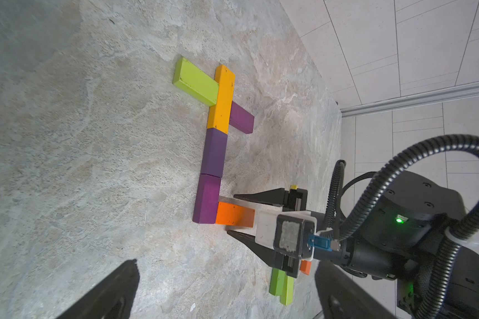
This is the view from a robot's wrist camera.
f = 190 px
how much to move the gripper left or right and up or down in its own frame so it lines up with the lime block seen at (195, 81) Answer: Left by 4.1 cm, then up by 6.6 cm.
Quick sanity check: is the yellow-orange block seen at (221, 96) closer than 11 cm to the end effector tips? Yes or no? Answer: No.
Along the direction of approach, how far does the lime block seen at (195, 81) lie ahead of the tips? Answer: 18.6 cm.
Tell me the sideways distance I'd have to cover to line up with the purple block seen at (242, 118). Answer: Right by 2.2 cm.
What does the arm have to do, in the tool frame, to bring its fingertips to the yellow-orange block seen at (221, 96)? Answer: Left by 0.9 cm, then up by 4.5 cm, then forward by 21.1 cm.
